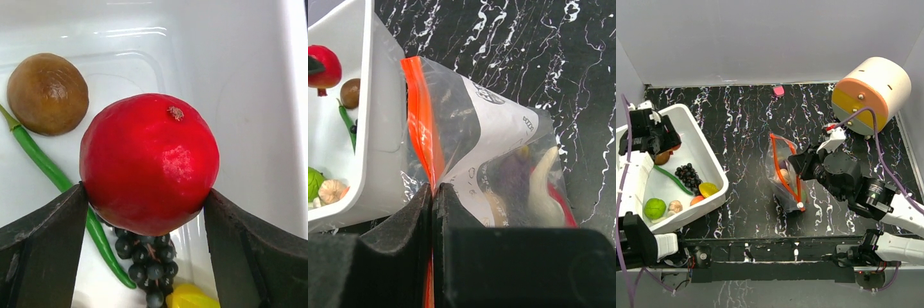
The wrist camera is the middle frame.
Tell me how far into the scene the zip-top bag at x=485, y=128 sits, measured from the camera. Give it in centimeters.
14.6
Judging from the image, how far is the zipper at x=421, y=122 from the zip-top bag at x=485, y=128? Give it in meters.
0.034
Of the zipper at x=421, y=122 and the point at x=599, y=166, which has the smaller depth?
zipper at x=421, y=122
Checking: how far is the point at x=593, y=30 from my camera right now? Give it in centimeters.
43.3
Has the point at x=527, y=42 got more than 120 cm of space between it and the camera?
no
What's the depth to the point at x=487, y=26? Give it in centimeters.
53.5
